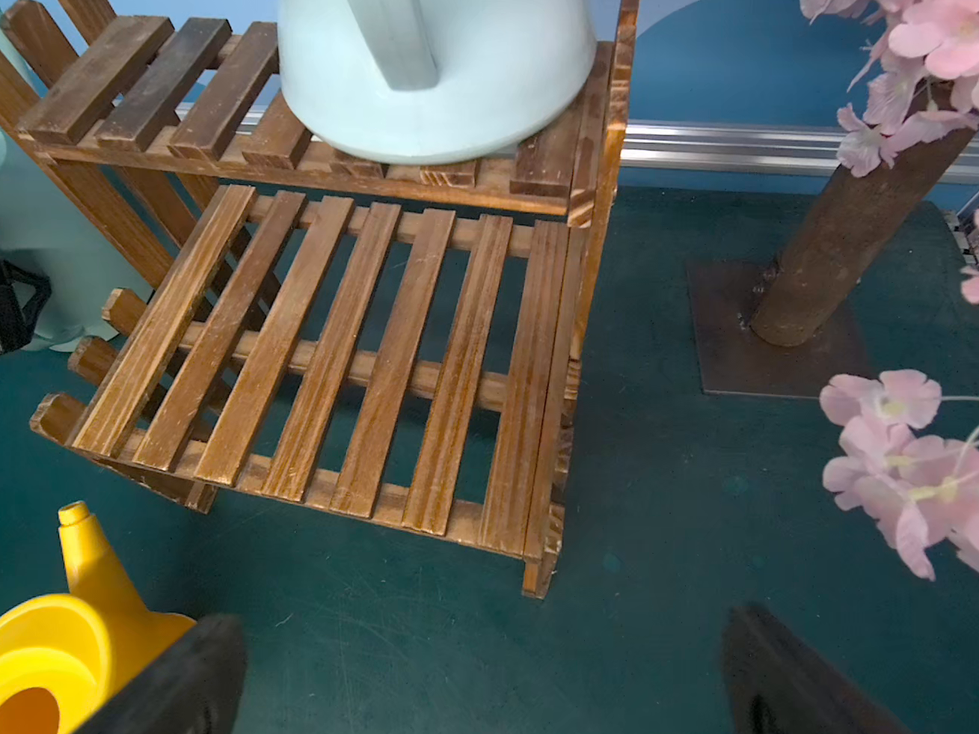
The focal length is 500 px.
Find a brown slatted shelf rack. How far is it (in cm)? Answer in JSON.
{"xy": [166, 426], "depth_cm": 30.6}
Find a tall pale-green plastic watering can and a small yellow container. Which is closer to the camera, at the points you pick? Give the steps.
Tall pale-green plastic watering can: pixel (405, 86), depth ≈ 18.2 cm
Small yellow container: pixel (71, 644), depth ≈ 28.4 cm
Depths: 18.2 < 28.4
Closer to the camera: tall pale-green plastic watering can
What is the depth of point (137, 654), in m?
0.301
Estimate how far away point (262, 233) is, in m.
0.376
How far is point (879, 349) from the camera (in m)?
0.447
